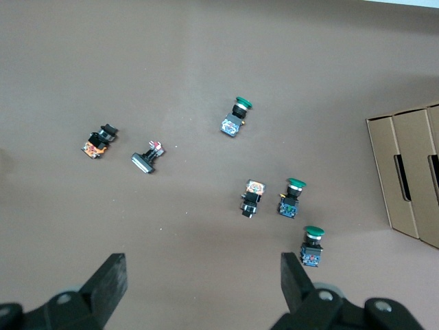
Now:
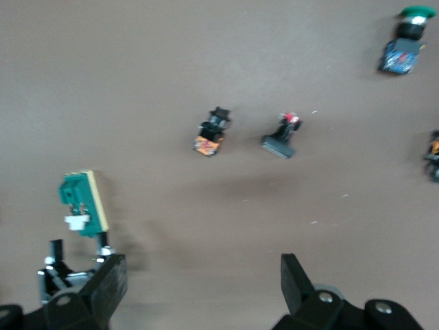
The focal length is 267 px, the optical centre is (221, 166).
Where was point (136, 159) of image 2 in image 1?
[37, 147]
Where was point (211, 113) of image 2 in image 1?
[101, 127]
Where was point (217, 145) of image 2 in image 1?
[100, 151]
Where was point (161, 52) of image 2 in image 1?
[81, 76]
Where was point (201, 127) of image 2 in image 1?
[91, 135]
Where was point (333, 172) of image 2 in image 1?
[180, 193]
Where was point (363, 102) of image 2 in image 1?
[208, 149]
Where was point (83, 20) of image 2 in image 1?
[30, 36]
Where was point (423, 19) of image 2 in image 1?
[245, 107]
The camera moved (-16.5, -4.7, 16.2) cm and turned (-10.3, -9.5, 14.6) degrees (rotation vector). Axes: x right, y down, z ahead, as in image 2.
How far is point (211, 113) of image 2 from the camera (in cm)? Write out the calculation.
In image 1: (101, 127)
Lens distortion: small
Corrected for the turn = (101, 127) rotated by (10.3, 9.5, -14.6) degrees = (136, 106)
Parallax in x = 136 - 211 = -75 px
Pixels from centre = 136 - 221 = -85 px
Depth = (focal length × move right - pixels from centre × move ahead) / parallax = (267 × (-16.5) - (-85) × 16.2) / (-75) = (-4405.5 - (-1377)) / (-75) = -3028.5 / (-75) = 40.4 cm
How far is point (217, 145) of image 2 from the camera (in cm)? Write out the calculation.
In image 1: (100, 151)
Lens distortion: small
Corrected for the turn = (100, 151) rotated by (10.3, 9.5, -14.6) degrees = (142, 129)
Parallax in x = 142 - 217 = -75 px
Pixels from centre = 142 - 221 = -79 px
Depth = (focal length × move right - pixels from centre × move ahead) / parallax = (267 × (-16.5) - (-79) × 16.2) / (-75) = (-4405.5 - (-1279.8)) / (-75) = -3125.7 / (-75) = 41.7 cm
